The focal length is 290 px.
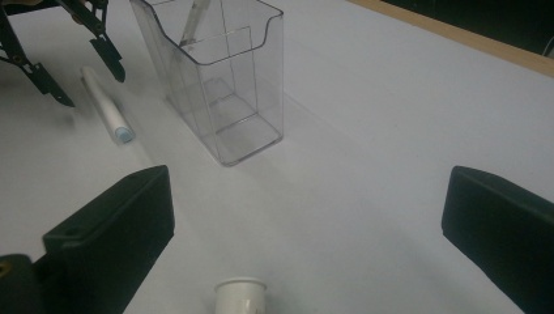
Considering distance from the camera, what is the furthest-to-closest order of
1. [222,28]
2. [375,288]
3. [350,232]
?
[222,28]
[350,232]
[375,288]

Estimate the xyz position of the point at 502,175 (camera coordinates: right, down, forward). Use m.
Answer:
(0.170, 0.015, 0.213)

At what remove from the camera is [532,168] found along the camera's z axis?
21.8cm

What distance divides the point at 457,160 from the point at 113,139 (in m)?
0.288

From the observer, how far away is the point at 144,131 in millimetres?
252

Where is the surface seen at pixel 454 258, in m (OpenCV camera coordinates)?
(0.107, 0.061, 0.170)

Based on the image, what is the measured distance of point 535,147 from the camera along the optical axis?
0.234 m

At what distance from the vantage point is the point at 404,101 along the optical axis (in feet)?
0.919

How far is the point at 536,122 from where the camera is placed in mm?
255

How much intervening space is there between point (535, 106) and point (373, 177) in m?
0.195

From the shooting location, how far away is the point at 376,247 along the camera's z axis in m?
0.175

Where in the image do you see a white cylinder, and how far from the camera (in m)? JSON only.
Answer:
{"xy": [241, 295], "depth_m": 0.133}

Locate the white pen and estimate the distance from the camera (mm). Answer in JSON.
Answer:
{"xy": [103, 109], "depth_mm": 263}

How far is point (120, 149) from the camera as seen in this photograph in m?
0.236

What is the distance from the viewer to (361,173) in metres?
0.217

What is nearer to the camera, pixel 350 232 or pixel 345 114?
pixel 350 232

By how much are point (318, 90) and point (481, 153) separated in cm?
15.5

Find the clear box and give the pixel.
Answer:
(222, 79)

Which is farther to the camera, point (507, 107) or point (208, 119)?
point (507, 107)

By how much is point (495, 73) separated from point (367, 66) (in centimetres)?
13.9
